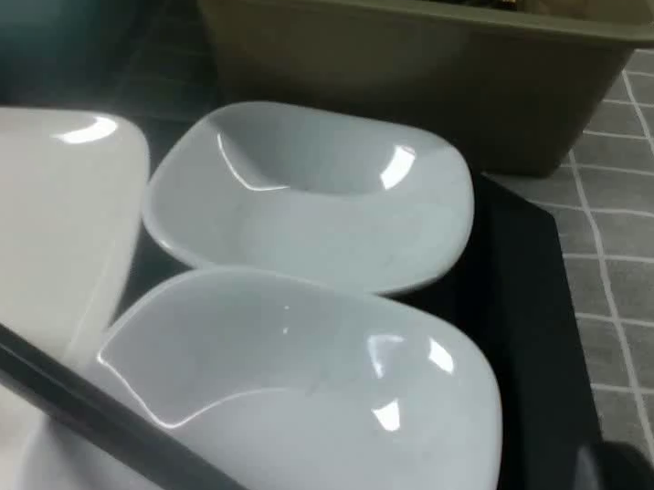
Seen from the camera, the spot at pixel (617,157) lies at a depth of 17.3 inches.
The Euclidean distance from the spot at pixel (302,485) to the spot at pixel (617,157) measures 10.9 inches.
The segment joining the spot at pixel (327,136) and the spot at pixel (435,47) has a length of 2.5 inches.
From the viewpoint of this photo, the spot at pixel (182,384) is 10.6 inches away.
